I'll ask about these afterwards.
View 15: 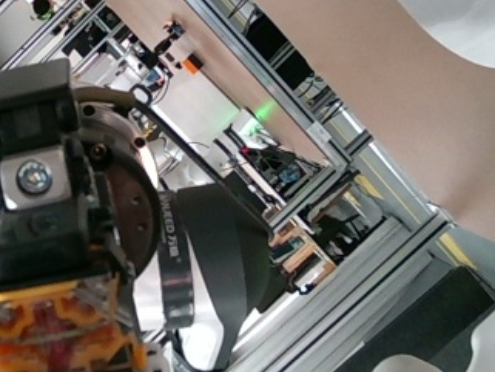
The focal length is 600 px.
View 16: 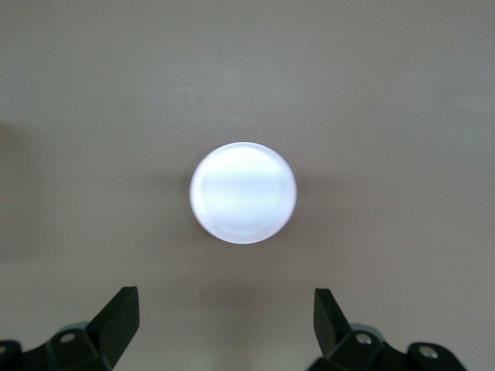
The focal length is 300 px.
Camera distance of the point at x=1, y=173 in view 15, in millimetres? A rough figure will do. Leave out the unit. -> 168
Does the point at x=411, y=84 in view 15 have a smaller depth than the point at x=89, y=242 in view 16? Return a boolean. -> False
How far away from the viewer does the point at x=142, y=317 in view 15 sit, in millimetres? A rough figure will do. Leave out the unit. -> 414
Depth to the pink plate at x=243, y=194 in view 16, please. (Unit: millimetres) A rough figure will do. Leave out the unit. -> 539
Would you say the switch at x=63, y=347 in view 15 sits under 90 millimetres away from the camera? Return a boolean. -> False
